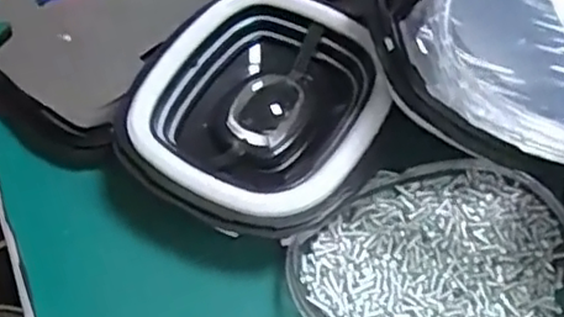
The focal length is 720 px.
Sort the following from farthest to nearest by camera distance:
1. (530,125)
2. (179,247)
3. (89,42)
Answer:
(89,42) > (179,247) > (530,125)

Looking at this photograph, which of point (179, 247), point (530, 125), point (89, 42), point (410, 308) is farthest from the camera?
point (89, 42)

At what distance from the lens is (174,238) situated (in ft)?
1.229

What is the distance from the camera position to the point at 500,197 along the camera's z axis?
36.7cm

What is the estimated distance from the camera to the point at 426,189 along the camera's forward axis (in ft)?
1.220

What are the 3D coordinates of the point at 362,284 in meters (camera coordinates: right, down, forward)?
(0.038, 0.060, 0.342)

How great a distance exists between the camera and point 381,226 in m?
0.362

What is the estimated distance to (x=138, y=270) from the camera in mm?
373

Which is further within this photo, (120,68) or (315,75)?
(120,68)

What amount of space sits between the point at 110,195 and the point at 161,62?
0.267ft

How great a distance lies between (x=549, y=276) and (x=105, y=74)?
0.278 meters

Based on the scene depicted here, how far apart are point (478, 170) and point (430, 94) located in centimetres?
6.1

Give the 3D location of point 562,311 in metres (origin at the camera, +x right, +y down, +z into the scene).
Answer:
(0.132, 0.072, 0.336)

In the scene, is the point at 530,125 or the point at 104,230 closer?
the point at 530,125

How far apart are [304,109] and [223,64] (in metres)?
0.052

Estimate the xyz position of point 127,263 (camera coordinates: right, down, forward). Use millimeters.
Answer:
(-82, 56, 376)

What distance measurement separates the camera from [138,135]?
13.60 inches

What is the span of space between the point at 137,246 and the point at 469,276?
171 millimetres

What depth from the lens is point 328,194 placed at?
0.331 m

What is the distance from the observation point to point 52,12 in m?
0.418

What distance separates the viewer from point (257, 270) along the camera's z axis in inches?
14.22

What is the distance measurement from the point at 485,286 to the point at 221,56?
7.11 inches
